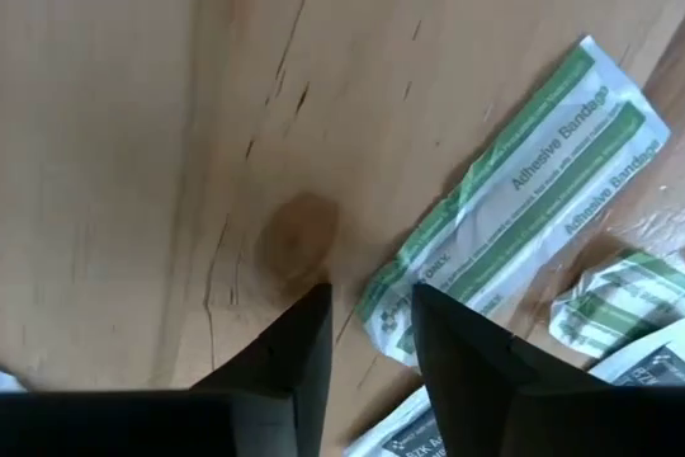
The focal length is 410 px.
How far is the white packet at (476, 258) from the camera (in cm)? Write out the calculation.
Actual size ≈ 8.4 cm
Opposite edges: (391, 356), (631, 82)
Size in the image = √((631 - 391)² + (356 - 82)²) = 364 px
Depth = focal length · actual size / size in the image = 410 · 8.4 / 364 = 9.5 cm
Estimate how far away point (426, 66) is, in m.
0.082
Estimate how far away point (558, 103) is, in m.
0.087
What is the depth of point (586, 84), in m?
0.086
